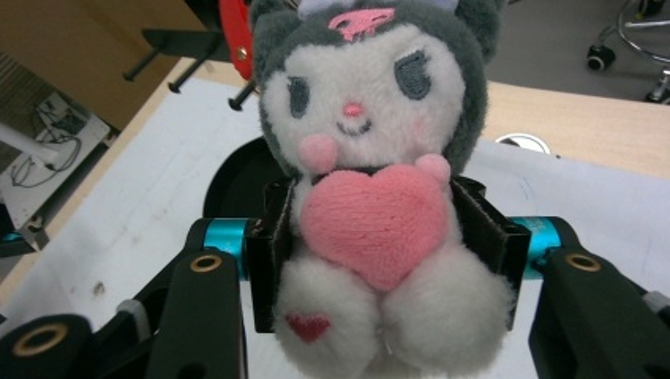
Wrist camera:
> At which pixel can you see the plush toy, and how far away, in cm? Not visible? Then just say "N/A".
(372, 190), 7.3 cm
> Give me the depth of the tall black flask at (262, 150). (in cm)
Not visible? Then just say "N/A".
N/A
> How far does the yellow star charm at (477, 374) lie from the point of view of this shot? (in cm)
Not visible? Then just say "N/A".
N/A
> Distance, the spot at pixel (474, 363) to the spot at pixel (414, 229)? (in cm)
2.9 cm
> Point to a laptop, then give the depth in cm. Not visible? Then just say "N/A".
N/A
